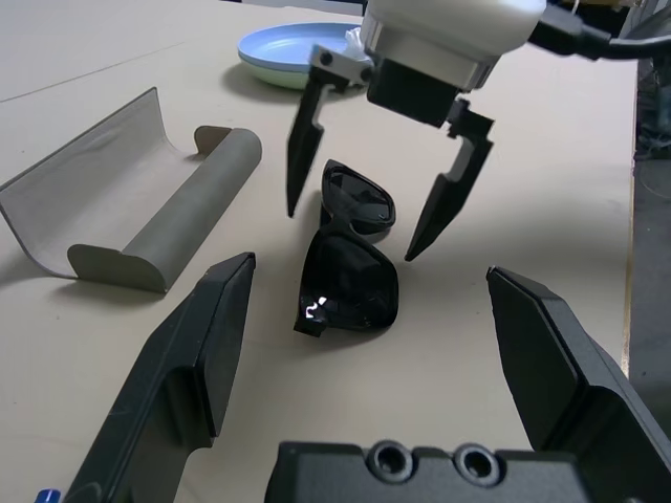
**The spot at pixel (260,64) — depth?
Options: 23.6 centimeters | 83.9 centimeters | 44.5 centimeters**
44.5 centimeters

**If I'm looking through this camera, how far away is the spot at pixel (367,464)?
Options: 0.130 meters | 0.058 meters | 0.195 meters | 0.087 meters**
0.058 meters

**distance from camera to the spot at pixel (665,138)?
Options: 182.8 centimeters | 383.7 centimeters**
182.8 centimeters

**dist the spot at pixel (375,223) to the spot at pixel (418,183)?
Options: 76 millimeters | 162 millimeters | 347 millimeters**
76 millimeters

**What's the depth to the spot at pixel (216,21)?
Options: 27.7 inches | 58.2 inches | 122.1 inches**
27.7 inches

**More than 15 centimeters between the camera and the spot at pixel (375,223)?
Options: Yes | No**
Yes

